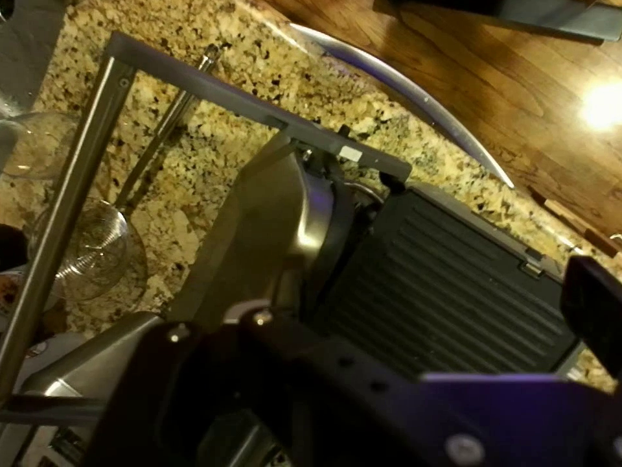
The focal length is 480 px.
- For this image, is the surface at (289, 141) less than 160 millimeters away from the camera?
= No
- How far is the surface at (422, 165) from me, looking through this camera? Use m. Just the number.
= 0.537
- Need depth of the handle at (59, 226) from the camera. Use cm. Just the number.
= 33.5
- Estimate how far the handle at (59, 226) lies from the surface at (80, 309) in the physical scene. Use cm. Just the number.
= 46.1
